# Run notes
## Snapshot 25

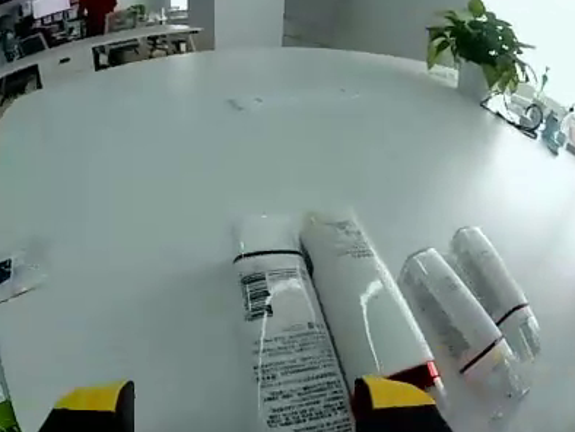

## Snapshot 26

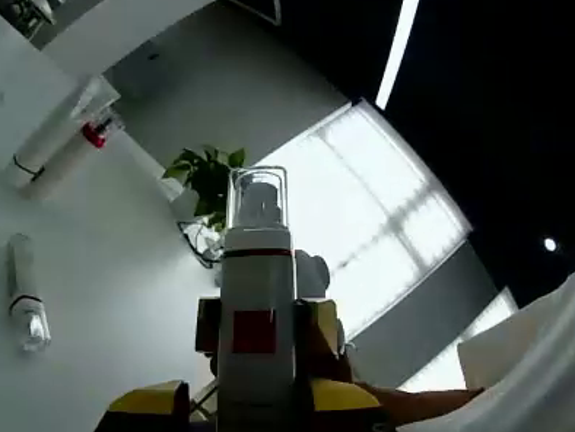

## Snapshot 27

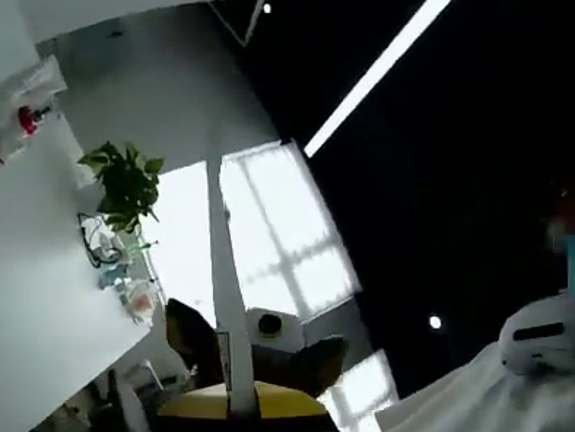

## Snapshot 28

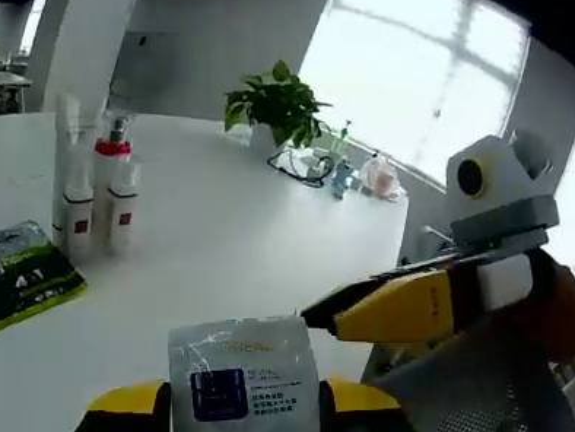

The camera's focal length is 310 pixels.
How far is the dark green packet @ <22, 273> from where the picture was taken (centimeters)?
Approximately 22.5cm.
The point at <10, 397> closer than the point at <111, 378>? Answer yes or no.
yes
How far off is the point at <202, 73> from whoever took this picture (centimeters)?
Somewhere near 264.3cm.
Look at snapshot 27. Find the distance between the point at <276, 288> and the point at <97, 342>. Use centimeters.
Approximately 214.8cm.
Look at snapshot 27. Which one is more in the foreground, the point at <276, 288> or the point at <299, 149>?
That would be the point at <276, 288>.
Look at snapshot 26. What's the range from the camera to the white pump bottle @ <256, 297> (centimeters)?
Approximately 10.4cm.
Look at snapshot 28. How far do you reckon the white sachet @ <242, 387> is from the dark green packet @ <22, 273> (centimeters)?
roughly 27.9cm
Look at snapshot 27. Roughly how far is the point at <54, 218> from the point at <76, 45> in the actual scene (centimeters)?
305.3cm
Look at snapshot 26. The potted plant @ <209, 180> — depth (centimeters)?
Maybe 118.5cm.
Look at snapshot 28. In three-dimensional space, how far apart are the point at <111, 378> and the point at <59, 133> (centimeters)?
Just about 23.7cm.
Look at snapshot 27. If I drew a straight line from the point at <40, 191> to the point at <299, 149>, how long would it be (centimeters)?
Close to 279.6cm.
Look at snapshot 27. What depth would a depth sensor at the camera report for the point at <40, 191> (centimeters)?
Roughly 55.9cm from the viewpoint.
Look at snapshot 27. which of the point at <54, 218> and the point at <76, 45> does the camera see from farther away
The point at <76, 45> is deeper.
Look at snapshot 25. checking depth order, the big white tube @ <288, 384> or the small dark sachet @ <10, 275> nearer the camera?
It looks like the big white tube is nearer.
